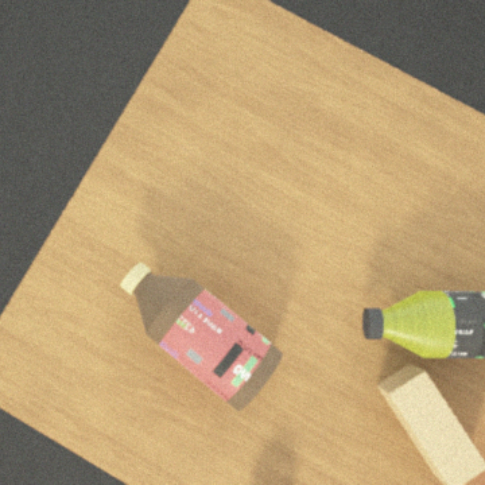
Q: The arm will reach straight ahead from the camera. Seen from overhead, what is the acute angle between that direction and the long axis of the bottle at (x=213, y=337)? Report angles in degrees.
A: 54°
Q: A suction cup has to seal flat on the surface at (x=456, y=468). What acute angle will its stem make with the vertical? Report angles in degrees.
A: 0°
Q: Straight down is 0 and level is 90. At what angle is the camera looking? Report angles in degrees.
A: 5°
